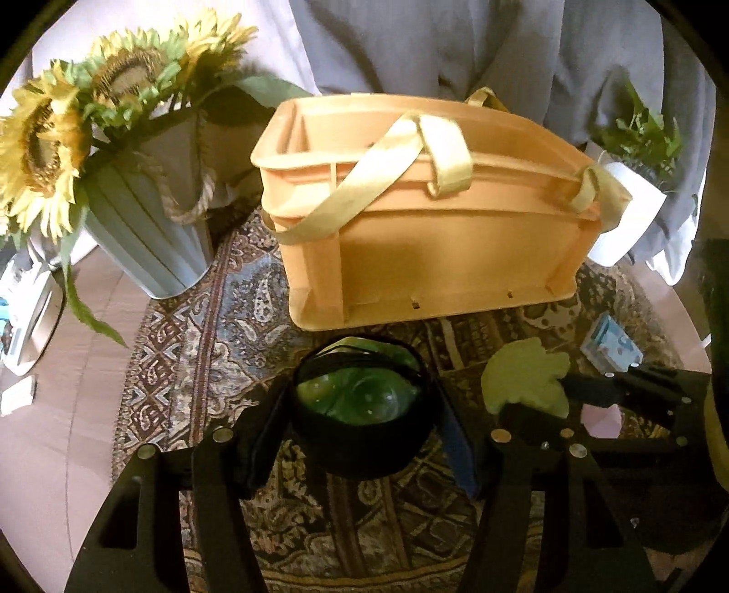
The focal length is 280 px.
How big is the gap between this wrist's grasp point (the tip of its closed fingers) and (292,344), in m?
0.101

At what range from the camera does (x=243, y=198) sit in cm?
34.1

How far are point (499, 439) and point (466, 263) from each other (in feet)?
0.504

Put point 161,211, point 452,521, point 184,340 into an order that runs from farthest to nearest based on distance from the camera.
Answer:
1. point 184,340
2. point 161,211
3. point 452,521

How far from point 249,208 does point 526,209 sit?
0.322 meters

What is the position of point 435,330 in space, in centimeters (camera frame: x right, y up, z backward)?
(6.1, -1.7, -22.5)

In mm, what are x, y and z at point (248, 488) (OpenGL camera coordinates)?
(-31, -48, -60)

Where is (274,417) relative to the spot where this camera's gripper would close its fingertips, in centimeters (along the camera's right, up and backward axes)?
(-2.9, -0.1, 4.5)

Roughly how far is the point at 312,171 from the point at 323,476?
6.88 inches

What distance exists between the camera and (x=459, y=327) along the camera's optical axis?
227 millimetres

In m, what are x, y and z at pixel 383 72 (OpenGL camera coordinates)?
(0.025, 0.272, -0.234)

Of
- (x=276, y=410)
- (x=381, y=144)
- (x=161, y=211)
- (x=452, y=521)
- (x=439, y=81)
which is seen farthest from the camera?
(x=439, y=81)

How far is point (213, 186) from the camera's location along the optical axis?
0.208 m

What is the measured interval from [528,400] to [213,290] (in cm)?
27.3

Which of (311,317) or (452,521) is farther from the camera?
(311,317)

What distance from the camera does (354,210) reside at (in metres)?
0.129

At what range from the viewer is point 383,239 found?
0.169 meters

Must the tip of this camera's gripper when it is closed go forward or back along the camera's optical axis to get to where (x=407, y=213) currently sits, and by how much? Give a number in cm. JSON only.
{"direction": "forward", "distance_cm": 2.2}

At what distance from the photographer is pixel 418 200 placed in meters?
0.138

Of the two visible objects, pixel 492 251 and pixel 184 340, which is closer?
pixel 492 251

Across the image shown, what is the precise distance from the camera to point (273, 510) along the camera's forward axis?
0.139m

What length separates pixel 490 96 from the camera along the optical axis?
0.739 feet

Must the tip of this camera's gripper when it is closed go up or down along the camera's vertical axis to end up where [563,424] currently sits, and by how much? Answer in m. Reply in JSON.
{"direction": "down", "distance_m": 0.019}

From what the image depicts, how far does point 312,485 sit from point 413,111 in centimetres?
34.0

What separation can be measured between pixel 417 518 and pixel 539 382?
11.2 centimetres

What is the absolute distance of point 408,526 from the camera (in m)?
0.135
